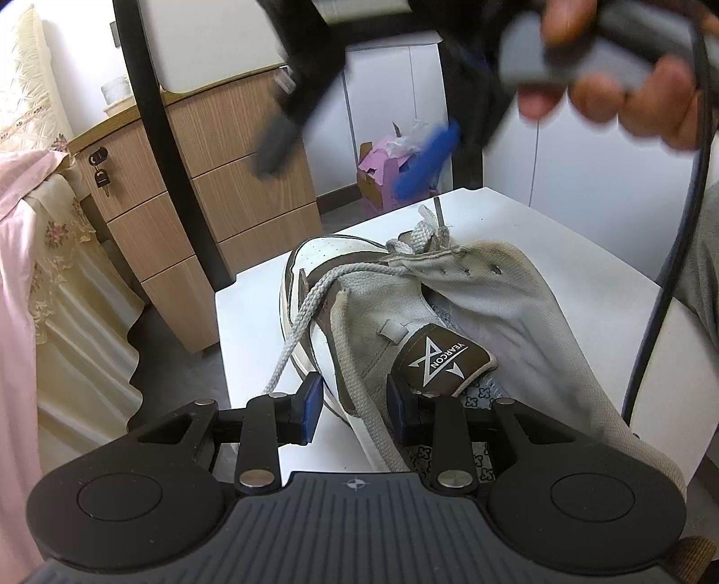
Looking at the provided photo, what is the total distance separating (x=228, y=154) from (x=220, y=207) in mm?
105

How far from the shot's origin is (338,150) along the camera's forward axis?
3.630ft

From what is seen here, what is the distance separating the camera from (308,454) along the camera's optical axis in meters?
0.181

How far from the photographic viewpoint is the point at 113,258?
70.8cm

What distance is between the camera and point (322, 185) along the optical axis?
3.852 feet

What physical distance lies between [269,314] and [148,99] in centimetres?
21.5

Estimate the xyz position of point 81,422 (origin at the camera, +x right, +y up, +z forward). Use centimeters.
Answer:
(-37.2, -16.6, 32.2)

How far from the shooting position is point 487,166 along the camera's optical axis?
0.629m

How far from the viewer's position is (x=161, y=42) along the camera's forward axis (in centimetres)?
18.2

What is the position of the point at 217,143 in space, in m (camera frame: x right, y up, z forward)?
(-0.242, 0.277, 0.512)

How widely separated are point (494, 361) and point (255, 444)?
0.354ft

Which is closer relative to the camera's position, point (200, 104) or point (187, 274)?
point (200, 104)

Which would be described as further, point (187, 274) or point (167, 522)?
point (187, 274)

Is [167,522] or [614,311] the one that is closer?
[167,522]

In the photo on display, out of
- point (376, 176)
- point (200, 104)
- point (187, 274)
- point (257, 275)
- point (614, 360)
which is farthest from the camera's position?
point (376, 176)

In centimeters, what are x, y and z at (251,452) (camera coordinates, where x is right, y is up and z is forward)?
(-2.3, -3.5, 6.9)

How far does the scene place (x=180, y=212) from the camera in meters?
0.263

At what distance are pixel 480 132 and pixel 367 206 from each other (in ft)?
2.692

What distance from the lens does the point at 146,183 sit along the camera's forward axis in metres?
0.482

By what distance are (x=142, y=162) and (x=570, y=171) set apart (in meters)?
0.730

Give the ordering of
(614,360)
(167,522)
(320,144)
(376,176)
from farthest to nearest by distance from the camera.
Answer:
(320,144) → (376,176) → (614,360) → (167,522)

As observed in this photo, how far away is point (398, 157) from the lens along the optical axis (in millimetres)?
753

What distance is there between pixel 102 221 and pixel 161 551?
36.91 inches
